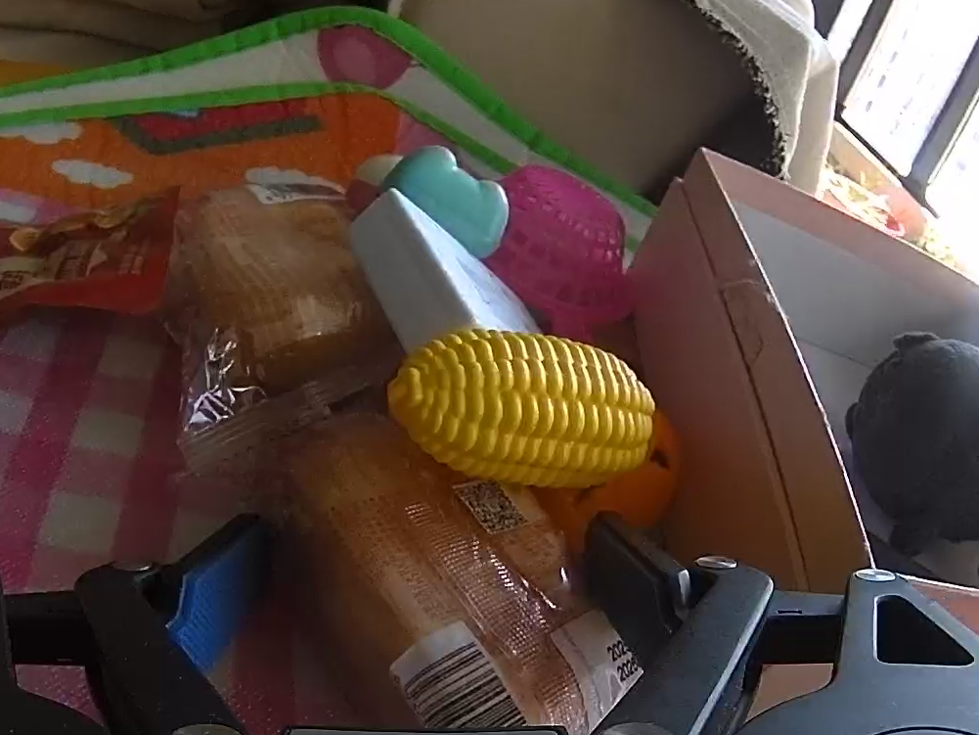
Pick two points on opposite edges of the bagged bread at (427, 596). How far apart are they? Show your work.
Physical size ≈ 5.2 cm
Edge pixels: (329, 654), (551, 524)
Size in the image = √((551 − 329)² + (654 − 524)²) = 257 px
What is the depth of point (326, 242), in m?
0.195
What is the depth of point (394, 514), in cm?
13.9
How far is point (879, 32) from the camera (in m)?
2.421
